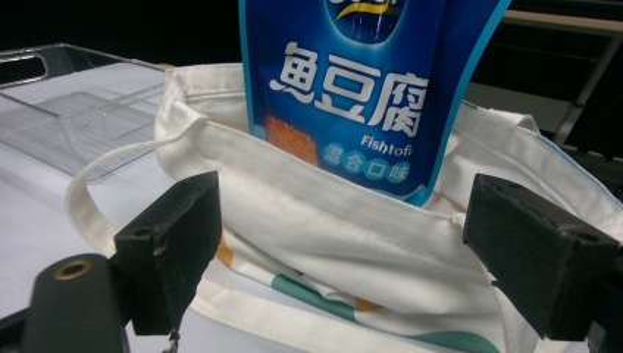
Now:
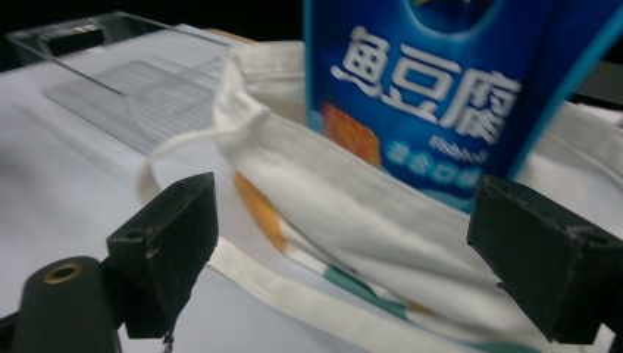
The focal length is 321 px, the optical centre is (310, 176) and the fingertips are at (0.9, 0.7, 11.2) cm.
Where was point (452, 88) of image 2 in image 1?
[375, 90]
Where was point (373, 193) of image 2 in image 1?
[309, 187]
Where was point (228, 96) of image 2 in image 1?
[169, 110]
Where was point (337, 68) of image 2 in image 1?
[275, 82]
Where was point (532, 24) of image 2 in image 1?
[432, 29]
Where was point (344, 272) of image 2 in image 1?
[291, 279]
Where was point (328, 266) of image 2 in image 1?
[276, 276]
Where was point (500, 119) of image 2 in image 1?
[416, 113]
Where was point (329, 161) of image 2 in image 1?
[267, 161]
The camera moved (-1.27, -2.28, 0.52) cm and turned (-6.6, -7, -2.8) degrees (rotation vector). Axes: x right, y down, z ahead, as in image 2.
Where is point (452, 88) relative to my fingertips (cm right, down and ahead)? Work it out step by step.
In image 1: (375, 90)
Lens distortion: small
Without the rotation = (375, 90) rotated by (6.6, 7, 2.8) degrees = (426, 50)
Parallax in y = 50 − 88 = -38 px
Pixels from centre = 50 − 176 = -126 px
Depth = (focal length × move down − pixels from centre × move ahead) / parallax = (321 × (-2.28) − (-126) × 0.52) / (-38) = (-731.88 − (-65.52)) / (-38) = -666.36 / (-38) = 17.5 cm
Right of the camera = (x − centre x) × depth / focal length = (452 − 310) × 17.5 / 321 = 7.7 cm
Down from the camera = (y − centre y) × depth / focal length = (88 − 176) × 17.5 / 321 = -4.8 cm
From the fingertips = (right, down, depth) − fingertips = (7.7, -4.8, 17.5) − (0.9, 0.7, 11.2) = (6.8, -5.5, 6.3) cm
Is that point where the fingertips would close? no
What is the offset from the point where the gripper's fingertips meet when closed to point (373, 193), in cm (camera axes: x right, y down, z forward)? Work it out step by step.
In image 1: (309, 187)
Lens distortion: small
Without the rotation = (309, 187) rotated by (6.6, 7, 2.8) degrees = (349, 151)
Parallax in y = 151 − 193 = -42 px
Pixels from centre = 151 − 176 = -25 px
Depth = (focal length × move down − pixels from centre × move ahead) / parallax = (321 × (-2.28) − (-25) × 0.52) / (-42) = (-731.88 − (-13)) / (-42) = -718.88 / (-42) = 17.1 cm
Right of the camera = (x − centre x) × depth / focal length = (373 − 310) × 17.1 / 321 = 3.4 cm
Down from the camera = (y − centre y) × depth / focal length = (193 − 176) × 17.1 / 321 = 0.9 cm
From the fingertips = (right, down, depth) − fingertips = (3.4, 0.9, 17.1) − (0.9, 0.7, 11.2) = (2.5, 0.2, 5.9) cm
Is that point where the fingertips would close? no
